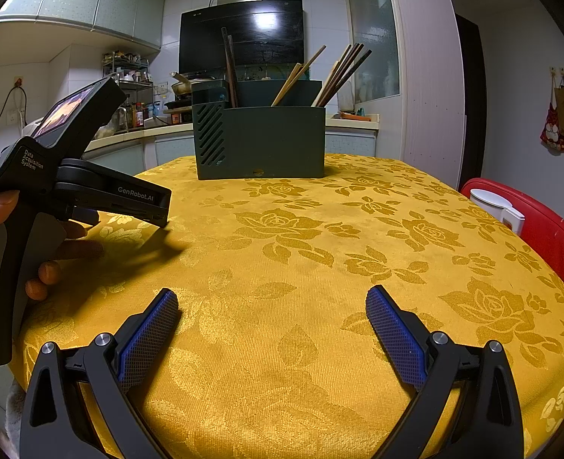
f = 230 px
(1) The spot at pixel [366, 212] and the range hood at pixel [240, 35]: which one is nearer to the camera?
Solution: spot at pixel [366, 212]
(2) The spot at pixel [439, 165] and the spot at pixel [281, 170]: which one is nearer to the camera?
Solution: spot at pixel [281, 170]
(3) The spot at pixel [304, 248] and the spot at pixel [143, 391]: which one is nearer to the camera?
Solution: spot at pixel [143, 391]
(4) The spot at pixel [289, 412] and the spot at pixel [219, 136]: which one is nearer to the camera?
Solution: spot at pixel [289, 412]
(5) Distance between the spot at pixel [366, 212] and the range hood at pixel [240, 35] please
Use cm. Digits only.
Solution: 154
